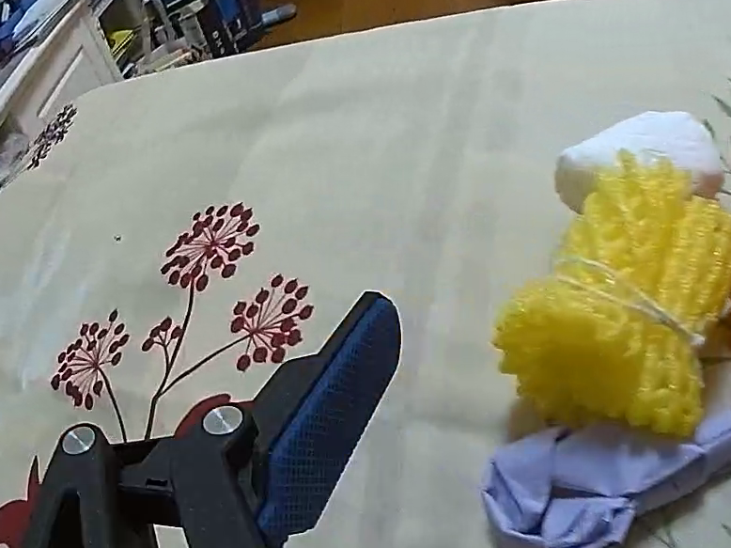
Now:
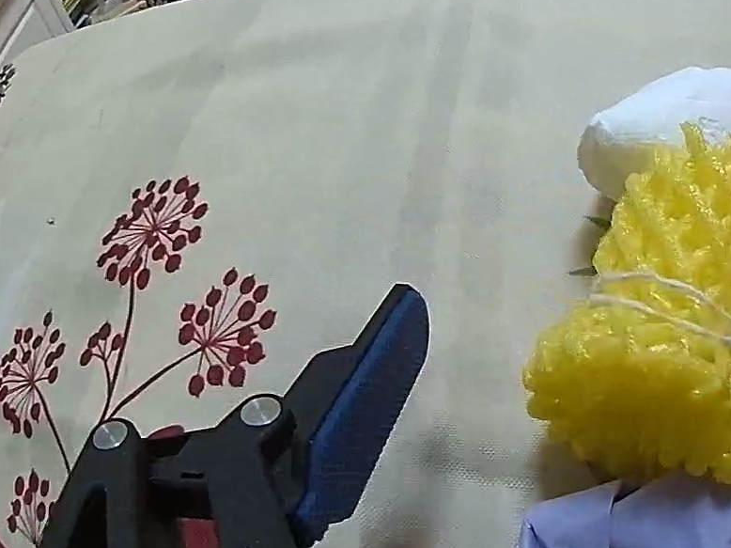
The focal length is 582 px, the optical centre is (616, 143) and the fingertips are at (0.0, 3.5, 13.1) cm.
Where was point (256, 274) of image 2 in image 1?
[298, 279]
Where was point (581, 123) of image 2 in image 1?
[555, 157]
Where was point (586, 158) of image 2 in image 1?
[562, 186]
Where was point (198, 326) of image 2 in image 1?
[248, 318]
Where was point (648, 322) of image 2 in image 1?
[571, 290]
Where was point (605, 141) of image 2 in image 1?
[572, 169]
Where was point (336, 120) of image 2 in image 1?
[365, 160]
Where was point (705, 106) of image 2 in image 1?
[651, 140]
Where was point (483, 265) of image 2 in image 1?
[478, 272]
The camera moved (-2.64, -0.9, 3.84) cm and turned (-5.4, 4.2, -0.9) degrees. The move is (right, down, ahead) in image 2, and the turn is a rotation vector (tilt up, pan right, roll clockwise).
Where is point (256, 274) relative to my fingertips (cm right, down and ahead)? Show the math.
Match in image 1: (298, 279)
Lens distortion: large, but it has little effect on this depth
Corrected for the turn = (298, 279) rotated by (5.4, -4.2, 0.9) degrees = (245, 221)
Parallax in y = 221 − 274 = -53 px
Pixels from centre = 221 − 143 = 78 px
Depth = (focal length × move down − pixels from centre × move ahead) ÷ parallax = (582 × (-0.9) − 78 × 3.84) ÷ (-53) = (-523.8 − 299.52) ÷ (-53) = -823.32 ÷ (-53) = 15.5 cm
Right of the camera ≈ -11.4 cm
Down from the camera ≈ 4.2 cm
Offset = (right, down, depth) − fingertips = (-11.4, 4.2, 15.5) − (0.0, 3.5, 13.1) = (-11.4, 0.7, 2.4) cm
Is that point where the fingertips would close? no
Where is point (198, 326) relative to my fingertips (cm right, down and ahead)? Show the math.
Match in image 1: (248, 318)
Lens distortion: large, but it has little effect on this depth
Corrected for the turn = (248, 318) rotated by (5.4, -4.2, 0.9) degrees = (193, 261)
Parallax in y = 261 − 326 = -65 px
Pixels from centre = 261 − 143 = 118 px
Depth = (focal length × move down − pixels from centre × move ahead) ÷ parallax = (582 × (-0.9) − 118 × 3.84) ÷ (-65) = (-523.8 − 453.12) ÷ (-65) = -976.92 ÷ (-65) = 15.0 cm
Right of the camera ≈ -14.0 cm
Down from the camera ≈ 6.1 cm
Offset = (right, down, depth) − fingertips = (-14.0, 6.1, 15.0) − (0.0, 3.5, 13.1) = (-14.0, 2.6, 1.9) cm
Is that point where the fingertips would close? no
